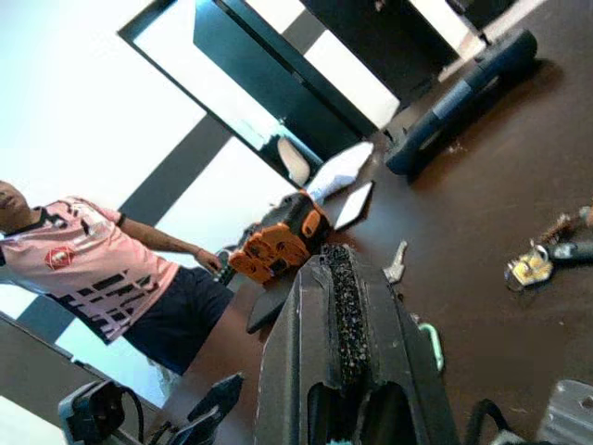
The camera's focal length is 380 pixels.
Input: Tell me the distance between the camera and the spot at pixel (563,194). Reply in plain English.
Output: Measured from the camera, the spot at pixel (563,194) is 27.4 cm away.
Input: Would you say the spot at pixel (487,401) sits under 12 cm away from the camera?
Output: nope
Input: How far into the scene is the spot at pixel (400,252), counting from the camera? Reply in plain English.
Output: By my estimate, the spot at pixel (400,252) is 42.8 cm from the camera.
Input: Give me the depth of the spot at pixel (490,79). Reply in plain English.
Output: The distance from the camera to the spot at pixel (490,79) is 48.3 cm.
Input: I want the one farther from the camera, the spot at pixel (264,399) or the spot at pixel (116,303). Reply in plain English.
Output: Between the spot at pixel (264,399) and the spot at pixel (116,303), the greater distance from the camera belongs to the spot at pixel (116,303).
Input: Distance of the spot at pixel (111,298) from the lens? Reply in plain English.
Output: From the viewpoint of this photo, the spot at pixel (111,298) is 125.6 cm away.
